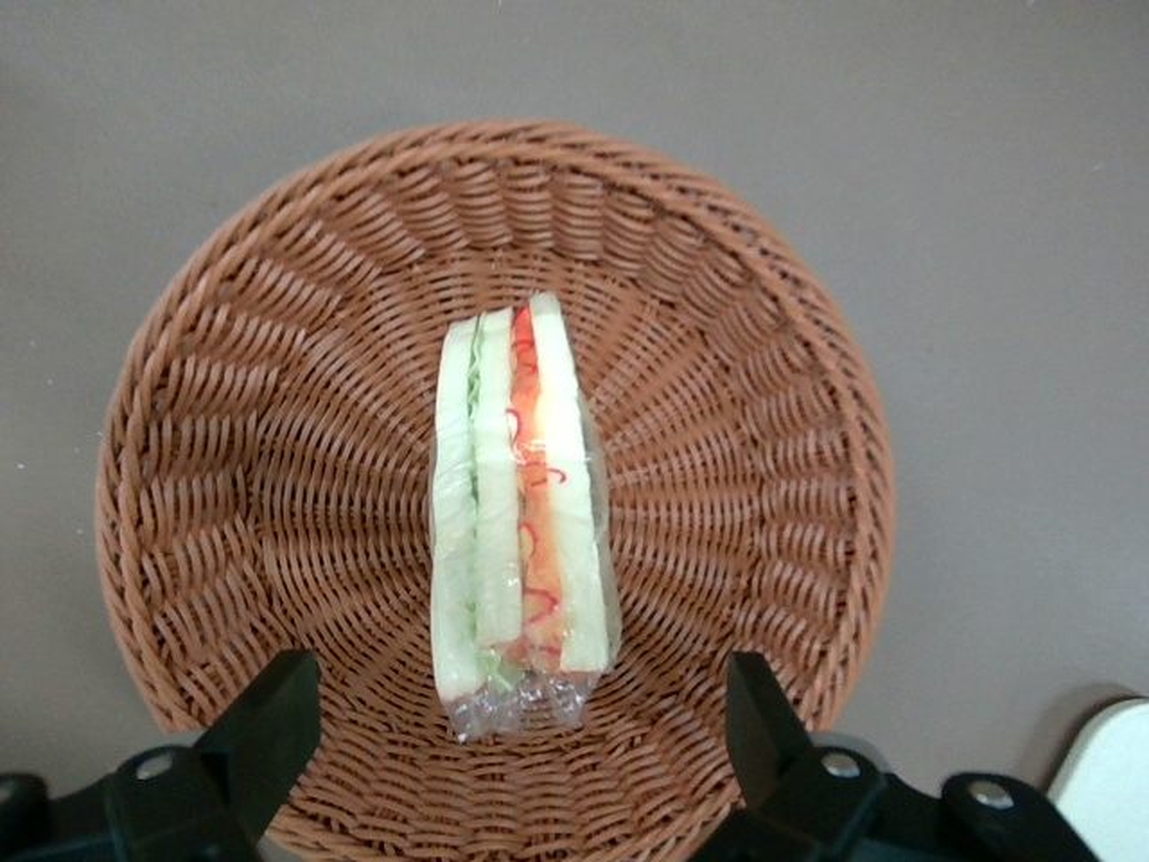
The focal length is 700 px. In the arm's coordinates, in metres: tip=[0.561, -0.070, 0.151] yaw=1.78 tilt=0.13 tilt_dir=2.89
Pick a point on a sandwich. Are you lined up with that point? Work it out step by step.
Sandwich: pixel (523, 512)
Spot straight below the gripper: (528, 631)
Error right in the image ≈ -0.001 m
Error up in the image ≈ 0.029 m
Image right, in the arm's axes = (cos(yaw), sin(yaw)) = (cos(1.78), sin(1.78)) = (-0.208, 0.978)
Image up, in the arm's axes = (-sin(yaw), cos(yaw)) = (-0.978, -0.208)
Move = error right * image right + error up * image up = -0.001 * (-0.208, 0.978) + 0.029 * (-0.978, -0.208) = (-0.028, -0.007) m
New position = tip + move = (0.561, -0.070) + (-0.028, -0.007) = (0.533, -0.077) m
Distance to move = sqrt((-0.028)^2 + (-0.007)^2) = 0.029 m
Lined up (within 0.02 m)? 0.029 >= 0.02, so no
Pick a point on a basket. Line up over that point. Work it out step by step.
Basket: pixel (236, 451)
Spot straight below the gripper: (528, 631)
Error right in the image ≈ -0.120 m
Error up in the image ≈ 0.043 m
Image right, in the arm's axes = (cos(yaw), sin(yaw)) = (cos(1.78), sin(1.78)) = (-0.208, 0.978)
Image up, in the arm's axes = (-sin(yaw), cos(yaw)) = (-0.978, -0.208)
Move = error right * image right + error up * image up = -0.120 * (-0.208, 0.978) + 0.043 * (-0.978, -0.208) = (-0.017, -0.126) m
New position = tip + move = (0.561, -0.070) + (-0.017, -0.126) = (0.544, -0.196) m
Distance to move = sqrt((-0.017)^2 + (-0.126)^2) = 0.127 m
Lined up already (within 0.02 m)? 0.127 >= 0.02, so no
